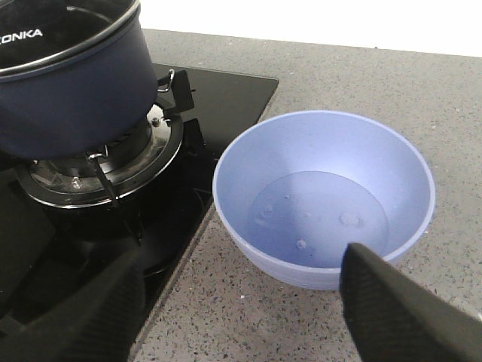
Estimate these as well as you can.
1. If a vertical line through the gripper splits the frame and I delete the piece holding the steel-rimmed lid, is it the left or right piece that gets deleted? Format: JSON
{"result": "left"}
2. Should a person facing the camera turn right to look at the steel-rimmed lid? Format: JSON
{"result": "yes"}
